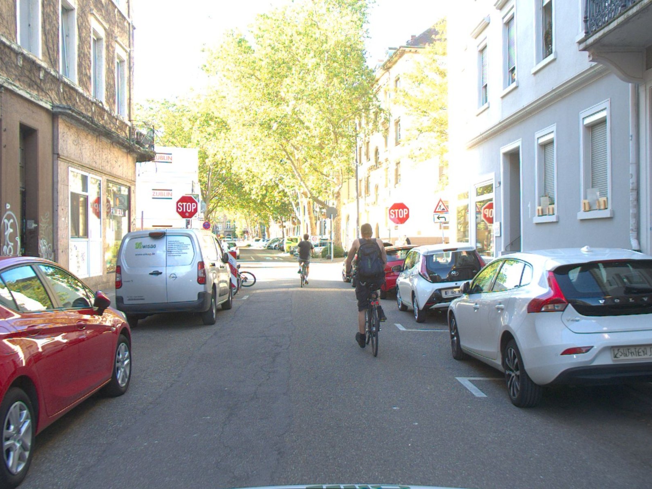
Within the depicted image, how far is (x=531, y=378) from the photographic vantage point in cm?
610

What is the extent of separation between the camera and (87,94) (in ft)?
60.6

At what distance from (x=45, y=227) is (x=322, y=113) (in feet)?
103

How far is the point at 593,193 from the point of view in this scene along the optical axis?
13.5 meters

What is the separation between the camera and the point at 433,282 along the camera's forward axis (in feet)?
42.6

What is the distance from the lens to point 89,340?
18.7 ft

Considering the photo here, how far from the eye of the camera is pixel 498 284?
7610 millimetres

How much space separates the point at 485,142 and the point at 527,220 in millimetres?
4481

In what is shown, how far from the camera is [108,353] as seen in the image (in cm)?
628

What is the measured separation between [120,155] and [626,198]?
1561cm

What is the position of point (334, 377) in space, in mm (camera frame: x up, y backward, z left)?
(-1459, -7554, -97)

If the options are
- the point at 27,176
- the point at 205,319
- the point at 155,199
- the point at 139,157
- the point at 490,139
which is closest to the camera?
the point at 205,319

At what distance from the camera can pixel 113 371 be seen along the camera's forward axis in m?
6.49

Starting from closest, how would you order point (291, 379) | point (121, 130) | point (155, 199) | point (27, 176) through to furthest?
point (291, 379) < point (27, 176) < point (121, 130) < point (155, 199)

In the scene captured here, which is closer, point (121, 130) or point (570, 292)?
point (570, 292)

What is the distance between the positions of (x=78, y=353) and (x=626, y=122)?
10.3 m

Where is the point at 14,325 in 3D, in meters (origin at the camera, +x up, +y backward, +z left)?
(-0.52, -4.43, 2.10)

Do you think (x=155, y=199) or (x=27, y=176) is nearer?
(x=27, y=176)

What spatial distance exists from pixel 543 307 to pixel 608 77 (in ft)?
26.8

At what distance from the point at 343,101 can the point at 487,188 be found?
1012 inches

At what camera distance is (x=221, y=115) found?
53.4 meters

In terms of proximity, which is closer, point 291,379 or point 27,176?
point 291,379

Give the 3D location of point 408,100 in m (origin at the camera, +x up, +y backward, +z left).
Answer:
(6.01, -28.88, -3.62)
